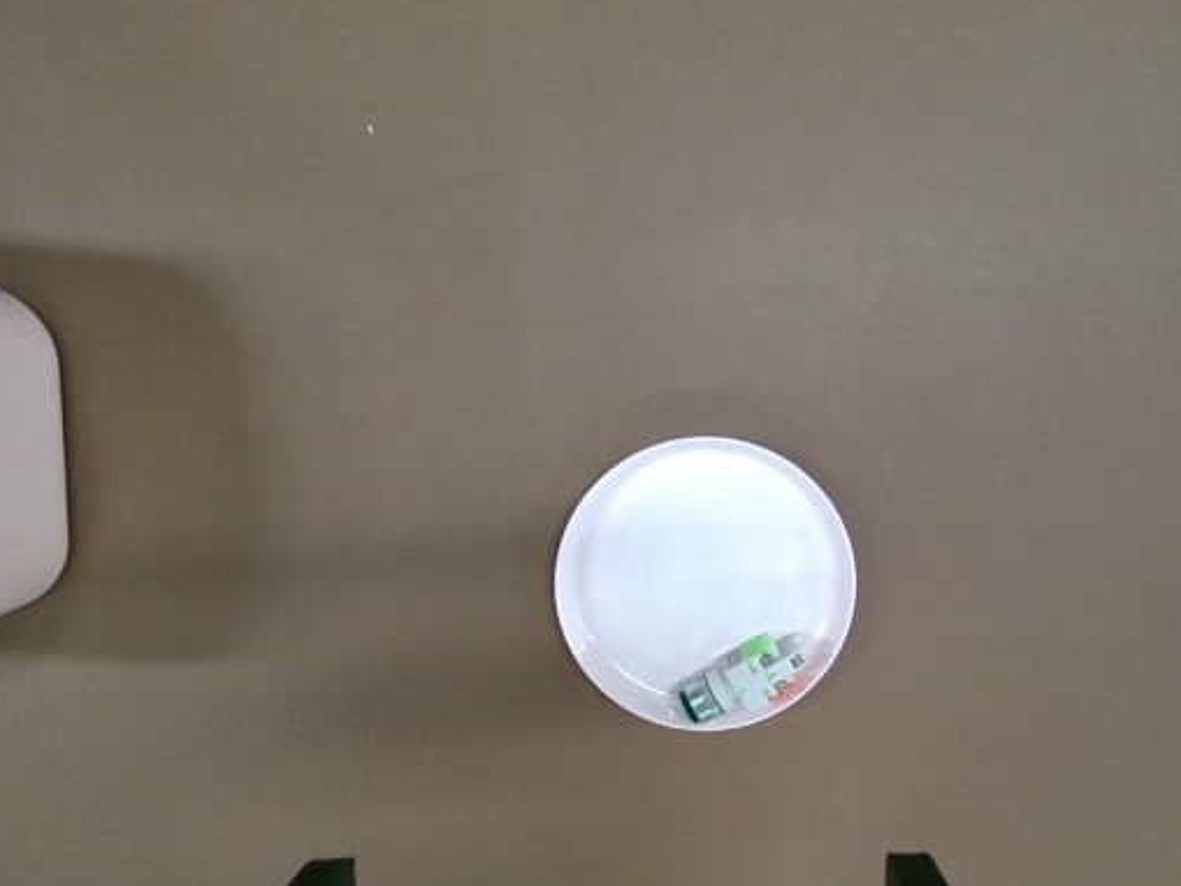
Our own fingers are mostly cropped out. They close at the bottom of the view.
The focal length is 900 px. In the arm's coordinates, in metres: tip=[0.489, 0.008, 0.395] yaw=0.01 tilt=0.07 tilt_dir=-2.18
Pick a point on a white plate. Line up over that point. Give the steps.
White plate: at (678, 543)
Spot straight below the gripper: (681, 532)
Error right in the picture ≈ -0.002 m
Error up in the picture ≈ -0.007 m
Picture right, in the arm's axes = (cos(yaw), sin(yaw)) = (cos(0.01), sin(0.01)) = (1.000, 0.010)
Picture up, in the arm's axes = (-sin(yaw), cos(yaw)) = (-0.010, 1.000)
Move = error right × picture right + error up × picture up = -0.002 × (1.000, 0.010) + (-0.007) × (-0.010, 1.000) = (-0.002, -0.007) m
New position = tip + move = (0.489, 0.008) + (-0.002, -0.007) = (0.487, 0.001) m
Length of the move = √((-0.002)² + (-0.007)²) = 0.007 m
Lined up to begin with (within 0.02 m)? 0.007 < 0.02, so yes
